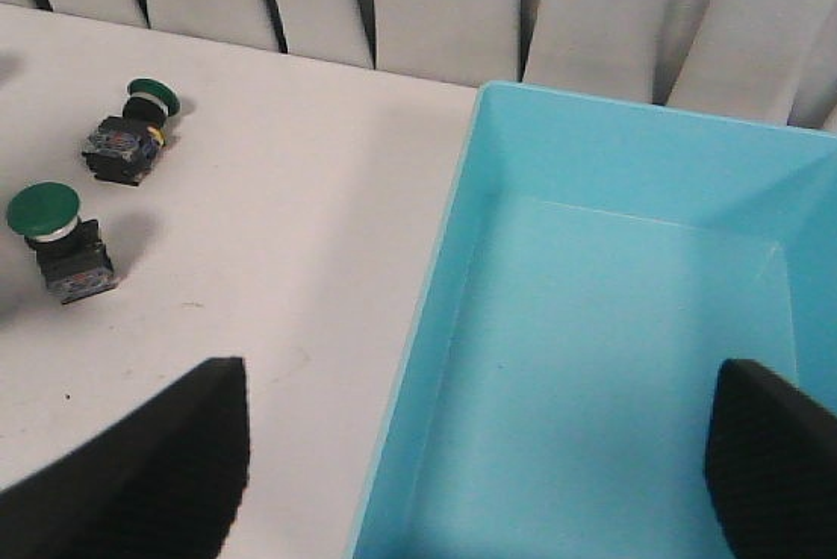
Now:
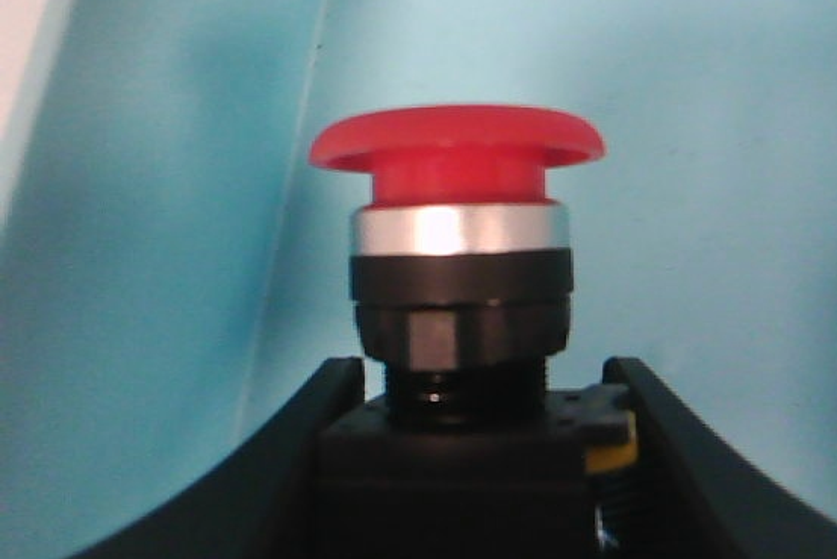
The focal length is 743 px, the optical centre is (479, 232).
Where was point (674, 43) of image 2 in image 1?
[629, 282]
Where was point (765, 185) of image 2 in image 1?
[670, 344]
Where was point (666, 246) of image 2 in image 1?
[626, 365]
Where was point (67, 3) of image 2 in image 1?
[443, 226]
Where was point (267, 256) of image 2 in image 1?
[446, 350]
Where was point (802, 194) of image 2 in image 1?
[686, 350]
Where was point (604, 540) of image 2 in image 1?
on the gripper
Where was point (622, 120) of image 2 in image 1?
[606, 311]
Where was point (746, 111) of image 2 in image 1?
[661, 313]
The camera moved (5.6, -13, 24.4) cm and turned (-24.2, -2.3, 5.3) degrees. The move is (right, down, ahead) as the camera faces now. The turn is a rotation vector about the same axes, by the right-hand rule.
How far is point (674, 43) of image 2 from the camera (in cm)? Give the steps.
Same point in image 1: (629, 282)
Lens distortion: small
Without the rotation = (629, 282) rotated by (24.2, 2.3, -5.3) degrees = (661, -62)
Shift in y = -62 - 43 = -105 px
Pixels from centre = -62 - 232 = -294 px
Depth = (focal length * move down - pixels from centre * move ahead) / shift = (743 * (-13) - (-294) * 24.4) / (-105) = (-9659 - (-7173.6)) / (-105) = -2485.4 / (-105) = 23.7 cm
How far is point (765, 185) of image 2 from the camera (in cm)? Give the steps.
Same point in image 1: (670, 344)
Lens distortion: small
Without the rotation = (670, 344) rotated by (24.2, 2.3, -5.3) degrees = (704, 3)
Shift in y = 3 - 185 = -182 px
Pixels from centre = 3 - 232 = -229 px
Depth = (focal length * move down - pixels from centre * move ahead) / shift = (743 * (-13) - (-229) * 24.4) / (-182) = (-9659 - (-5587.6)) / (-182) = -4071.4 / (-182) = 22.4 cm
